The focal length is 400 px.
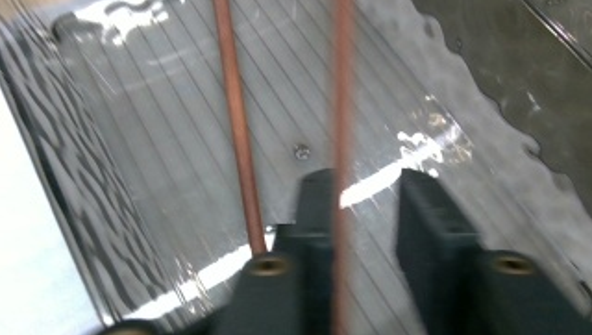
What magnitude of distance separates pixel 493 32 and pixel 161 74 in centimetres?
15.2

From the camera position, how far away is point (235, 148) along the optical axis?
0.19 m

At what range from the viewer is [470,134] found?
0.613ft

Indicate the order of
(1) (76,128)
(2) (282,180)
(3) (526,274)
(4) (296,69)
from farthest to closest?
(4) (296,69)
(2) (282,180)
(1) (76,128)
(3) (526,274)

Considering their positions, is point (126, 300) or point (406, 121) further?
point (406, 121)

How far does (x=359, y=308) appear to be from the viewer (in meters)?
0.16

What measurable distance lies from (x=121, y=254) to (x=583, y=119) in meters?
0.15

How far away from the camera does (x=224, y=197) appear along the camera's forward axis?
17.9cm

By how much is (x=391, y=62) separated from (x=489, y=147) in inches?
2.65

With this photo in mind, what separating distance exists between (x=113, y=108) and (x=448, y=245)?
0.570 feet

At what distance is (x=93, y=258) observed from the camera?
0.10 metres

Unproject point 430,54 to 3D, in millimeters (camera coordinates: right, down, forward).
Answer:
(64, -54, 187)

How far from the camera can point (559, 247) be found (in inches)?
6.70

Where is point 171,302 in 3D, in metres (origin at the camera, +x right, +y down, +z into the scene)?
(-0.048, 0.053, 0.161)

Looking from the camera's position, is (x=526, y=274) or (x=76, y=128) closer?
(x=526, y=274)

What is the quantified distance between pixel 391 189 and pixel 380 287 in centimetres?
4.4

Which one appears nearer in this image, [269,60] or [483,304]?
[483,304]

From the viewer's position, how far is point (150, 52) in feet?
0.69

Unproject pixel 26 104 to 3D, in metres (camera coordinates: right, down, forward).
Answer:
(-0.074, -0.017, 0.118)

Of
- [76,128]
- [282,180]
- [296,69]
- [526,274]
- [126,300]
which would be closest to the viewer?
[526,274]

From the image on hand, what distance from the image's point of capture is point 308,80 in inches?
8.02

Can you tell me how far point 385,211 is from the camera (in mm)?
176
